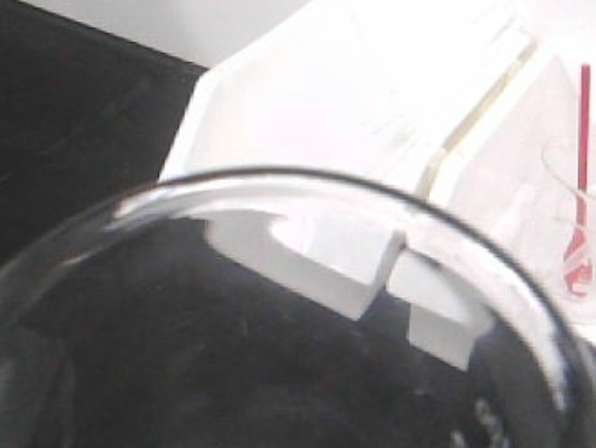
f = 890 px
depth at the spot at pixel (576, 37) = 23 in.
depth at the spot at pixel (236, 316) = 4 in.
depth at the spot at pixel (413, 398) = 4 in.
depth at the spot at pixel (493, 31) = 24 in.
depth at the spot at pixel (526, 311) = 4 in.
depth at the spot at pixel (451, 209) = 19 in.
